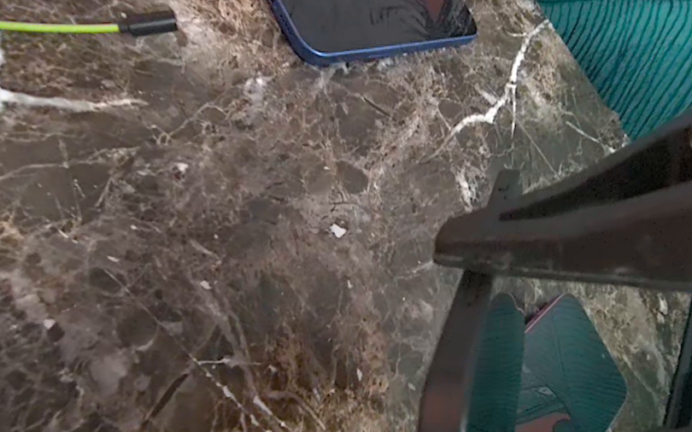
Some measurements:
nearer item, the surface at (371, 227) vs the surface at (685, 145): the surface at (685, 145)
the surface at (386, 195) z distance from camera: 288 mm
nearer of the surface at (371, 291) and the surface at (136, 302): the surface at (136, 302)
measured depth of the surface at (574, 363): 302 mm
